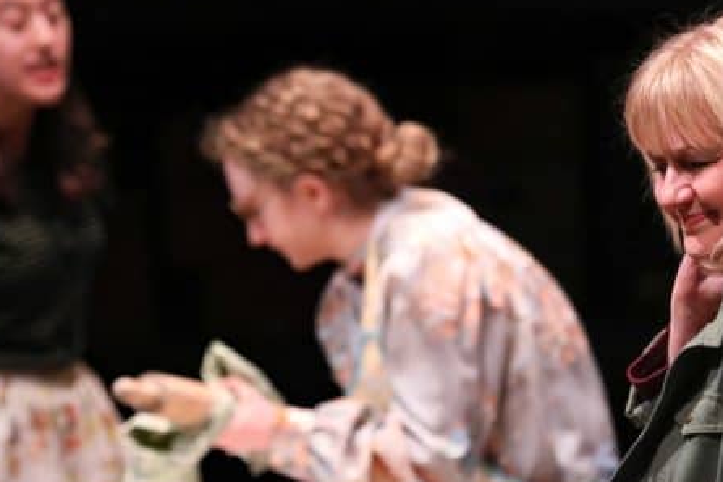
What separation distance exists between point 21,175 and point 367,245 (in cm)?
156

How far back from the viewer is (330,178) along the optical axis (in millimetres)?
6666

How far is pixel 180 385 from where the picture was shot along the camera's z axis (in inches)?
255

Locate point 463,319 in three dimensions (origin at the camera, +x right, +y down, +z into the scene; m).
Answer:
(0.13, 0.10, 6.34)

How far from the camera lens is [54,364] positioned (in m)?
8.04

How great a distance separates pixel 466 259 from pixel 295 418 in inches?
11.9

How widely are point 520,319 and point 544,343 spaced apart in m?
0.06

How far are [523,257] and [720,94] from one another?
7.01ft

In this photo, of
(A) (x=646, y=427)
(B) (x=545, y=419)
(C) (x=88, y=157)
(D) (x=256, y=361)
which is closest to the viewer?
(A) (x=646, y=427)

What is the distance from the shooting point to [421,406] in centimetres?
629

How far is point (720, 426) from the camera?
4.43 metres

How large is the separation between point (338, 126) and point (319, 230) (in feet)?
0.54

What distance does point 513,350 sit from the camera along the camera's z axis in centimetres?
647

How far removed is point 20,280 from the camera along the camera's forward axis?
312 inches

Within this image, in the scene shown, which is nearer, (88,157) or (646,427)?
(646,427)

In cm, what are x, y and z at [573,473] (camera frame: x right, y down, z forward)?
(28, 31, 656)

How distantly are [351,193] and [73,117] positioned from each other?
5.44 feet

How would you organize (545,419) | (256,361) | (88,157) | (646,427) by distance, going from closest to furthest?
(646,427) → (545,419) → (88,157) → (256,361)

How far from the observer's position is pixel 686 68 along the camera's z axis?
4.51 meters

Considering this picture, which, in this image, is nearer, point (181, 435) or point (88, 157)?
point (181, 435)

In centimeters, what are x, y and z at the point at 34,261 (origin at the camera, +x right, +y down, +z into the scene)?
(-52, 3, 795)

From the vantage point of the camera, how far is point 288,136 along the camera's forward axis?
6.64 metres
